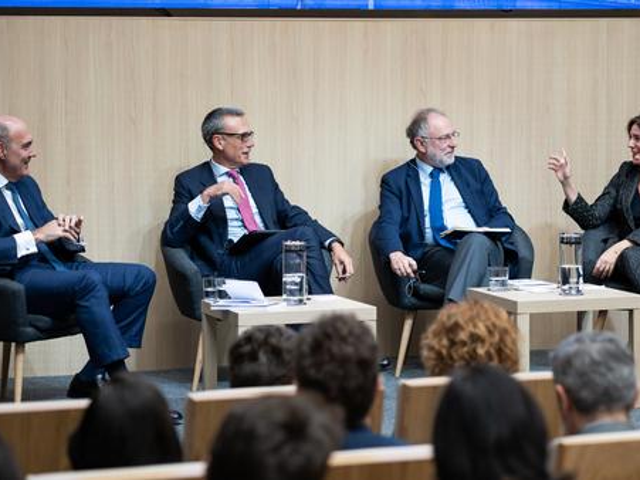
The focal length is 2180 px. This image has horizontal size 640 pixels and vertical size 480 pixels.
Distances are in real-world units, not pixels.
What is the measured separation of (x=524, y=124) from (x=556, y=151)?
0.25 metres

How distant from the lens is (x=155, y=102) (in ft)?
37.3

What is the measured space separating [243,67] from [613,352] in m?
7.24

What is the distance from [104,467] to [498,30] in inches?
333

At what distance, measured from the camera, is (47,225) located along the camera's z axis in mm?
9439

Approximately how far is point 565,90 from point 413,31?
38.0 inches

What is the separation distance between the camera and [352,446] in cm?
408

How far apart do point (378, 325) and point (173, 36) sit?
1.97 meters

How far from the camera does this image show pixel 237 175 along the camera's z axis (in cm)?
1105

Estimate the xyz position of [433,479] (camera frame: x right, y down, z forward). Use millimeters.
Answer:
(188, 397, 3618)

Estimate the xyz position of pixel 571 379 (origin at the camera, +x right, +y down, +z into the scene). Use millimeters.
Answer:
(511, 284, 4433)

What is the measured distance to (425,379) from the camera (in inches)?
201

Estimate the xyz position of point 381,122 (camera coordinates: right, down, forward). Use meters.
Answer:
(0.33, -0.64, 11.92)

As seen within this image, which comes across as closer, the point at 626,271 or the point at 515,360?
the point at 515,360

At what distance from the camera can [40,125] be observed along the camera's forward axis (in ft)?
36.5

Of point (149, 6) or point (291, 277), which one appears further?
point (149, 6)

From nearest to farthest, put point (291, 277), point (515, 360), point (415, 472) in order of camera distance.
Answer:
point (415, 472) → point (515, 360) → point (291, 277)

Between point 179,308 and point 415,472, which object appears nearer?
point 415,472

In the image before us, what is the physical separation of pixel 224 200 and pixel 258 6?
1327 mm

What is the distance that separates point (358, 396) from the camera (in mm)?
4197

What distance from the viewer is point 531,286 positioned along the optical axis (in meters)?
10.1

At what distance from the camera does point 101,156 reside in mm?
11274

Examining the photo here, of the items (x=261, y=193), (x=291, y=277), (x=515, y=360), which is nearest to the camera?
(x=515, y=360)
